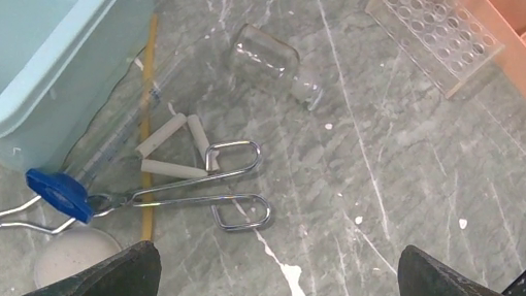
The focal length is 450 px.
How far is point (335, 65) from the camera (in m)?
0.451
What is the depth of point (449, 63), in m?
0.443
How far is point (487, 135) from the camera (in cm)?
46.7
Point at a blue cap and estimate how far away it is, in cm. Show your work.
Position in the image: (58, 188)
Opposite edges: (31, 169), (92, 214)
Size in the image = sqrt((92 - 31)^2 + (214 - 169)^2) = 76 px
Real size ≈ 5.1 cm
Depth = focal length * real size / size in the image = 450 * 5.1 / 76 = 30.2 cm
